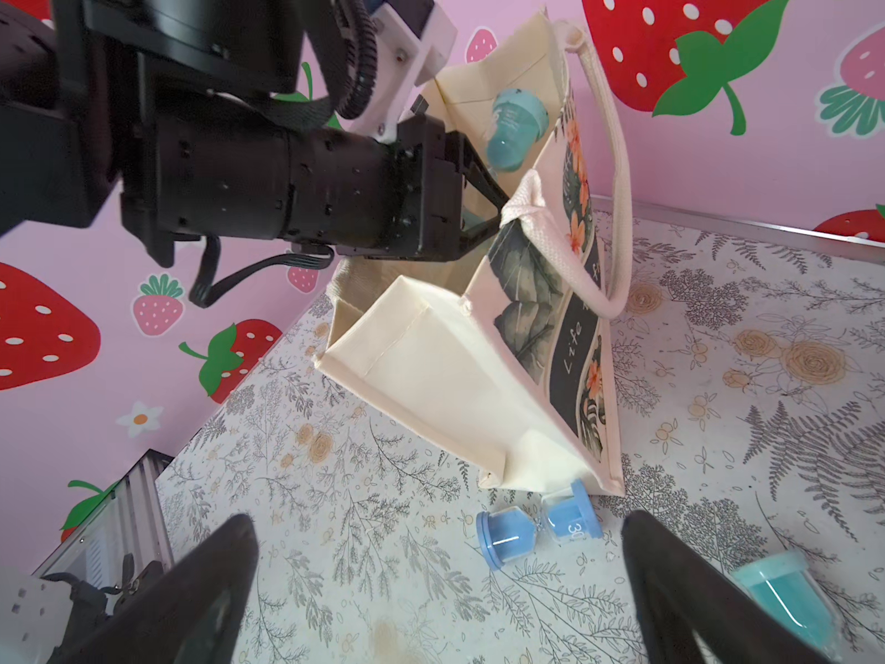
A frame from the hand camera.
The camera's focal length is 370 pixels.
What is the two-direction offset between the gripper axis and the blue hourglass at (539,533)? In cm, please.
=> 9.2 centimeters right and 22.1 centimeters down.
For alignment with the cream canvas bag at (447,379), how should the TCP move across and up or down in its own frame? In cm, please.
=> 0.6 centimeters right and 5.7 centimeters down.
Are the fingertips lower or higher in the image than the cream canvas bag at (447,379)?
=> Lower.
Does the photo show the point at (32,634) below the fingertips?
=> Yes.
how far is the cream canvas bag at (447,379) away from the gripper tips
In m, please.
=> 0.161 meters.
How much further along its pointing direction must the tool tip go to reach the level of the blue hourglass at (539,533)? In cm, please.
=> 16.3 centimeters.
